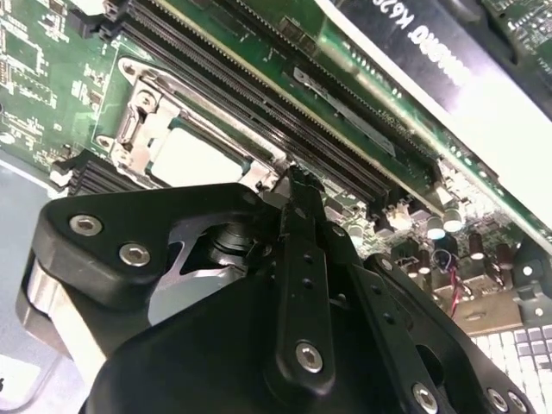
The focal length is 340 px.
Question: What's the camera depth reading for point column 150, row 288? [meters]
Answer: 0.070m

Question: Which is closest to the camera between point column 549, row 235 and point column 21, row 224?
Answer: point column 549, row 235

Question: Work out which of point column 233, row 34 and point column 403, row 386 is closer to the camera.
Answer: point column 403, row 386

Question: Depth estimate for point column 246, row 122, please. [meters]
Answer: 0.151m

